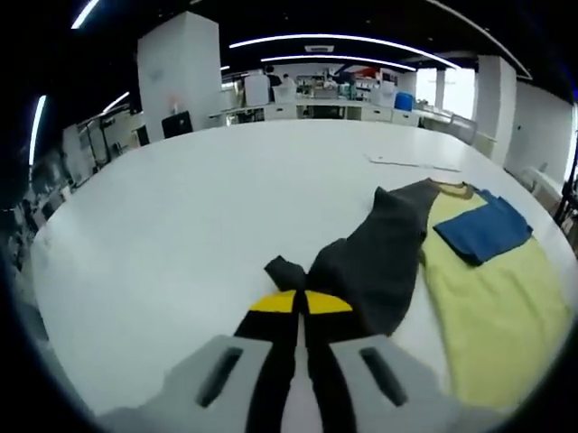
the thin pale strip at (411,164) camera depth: 0.409 metres
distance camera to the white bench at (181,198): 0.332 metres
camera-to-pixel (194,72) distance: 1.680 metres
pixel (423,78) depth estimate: 4.114 metres
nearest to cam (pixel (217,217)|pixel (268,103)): pixel (217,217)
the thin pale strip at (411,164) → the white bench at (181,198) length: 0.535 metres
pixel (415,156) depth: 0.458 metres
